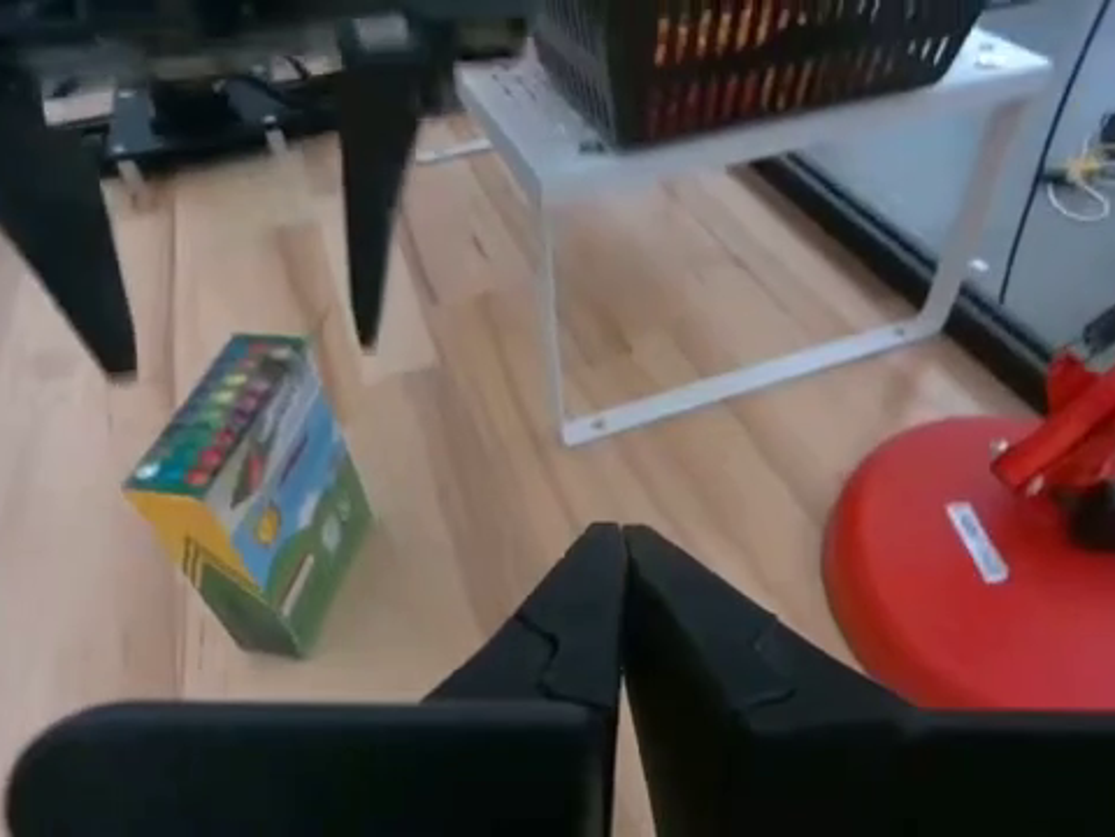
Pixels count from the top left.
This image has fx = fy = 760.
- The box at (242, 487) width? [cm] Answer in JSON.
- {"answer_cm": 7.2}
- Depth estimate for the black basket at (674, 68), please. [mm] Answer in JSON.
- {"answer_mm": 229}
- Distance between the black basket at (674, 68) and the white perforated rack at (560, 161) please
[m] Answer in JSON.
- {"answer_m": 0.048}
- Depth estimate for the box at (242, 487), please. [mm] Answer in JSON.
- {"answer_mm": 233}
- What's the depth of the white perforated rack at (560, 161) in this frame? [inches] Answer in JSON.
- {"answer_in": 10.1}
